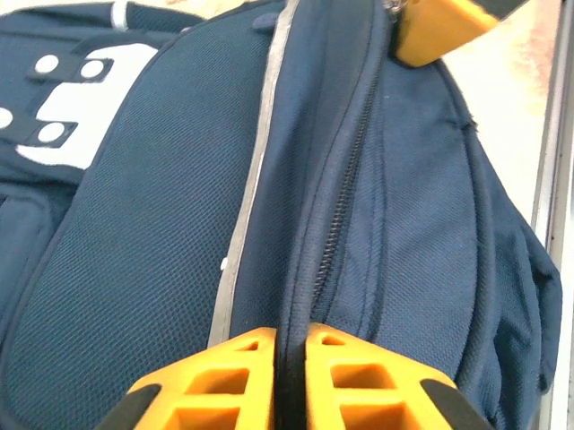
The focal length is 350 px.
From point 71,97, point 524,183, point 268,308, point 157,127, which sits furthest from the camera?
point 524,183

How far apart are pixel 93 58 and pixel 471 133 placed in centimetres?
24.3

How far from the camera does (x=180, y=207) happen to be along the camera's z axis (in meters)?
0.136

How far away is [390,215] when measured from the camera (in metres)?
0.135

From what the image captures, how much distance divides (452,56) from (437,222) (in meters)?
0.350

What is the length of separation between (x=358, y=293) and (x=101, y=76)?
22.1cm

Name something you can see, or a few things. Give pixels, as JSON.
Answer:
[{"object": "zipper", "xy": [345, 206]}]

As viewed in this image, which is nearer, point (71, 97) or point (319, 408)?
point (319, 408)

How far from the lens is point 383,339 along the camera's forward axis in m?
0.113

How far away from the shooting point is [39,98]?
22.4 centimetres

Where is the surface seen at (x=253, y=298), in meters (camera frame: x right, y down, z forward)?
(-0.009, 0.026, 0.107)

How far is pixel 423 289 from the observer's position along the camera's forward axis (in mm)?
122

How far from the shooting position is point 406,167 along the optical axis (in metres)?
0.149

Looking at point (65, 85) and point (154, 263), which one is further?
point (65, 85)

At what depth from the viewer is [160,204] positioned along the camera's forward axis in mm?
137

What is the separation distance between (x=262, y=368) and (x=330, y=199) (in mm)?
45

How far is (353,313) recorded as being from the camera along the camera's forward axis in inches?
4.31

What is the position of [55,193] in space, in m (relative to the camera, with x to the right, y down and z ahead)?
(-0.130, -0.011, 0.198)
